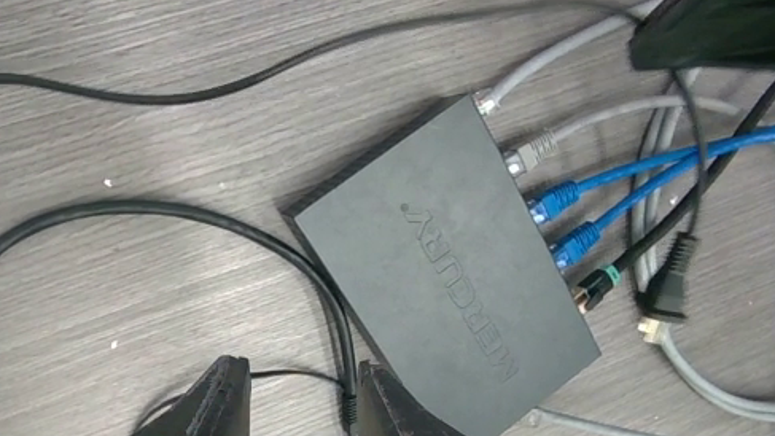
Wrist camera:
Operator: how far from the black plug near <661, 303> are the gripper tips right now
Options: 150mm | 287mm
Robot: 287mm
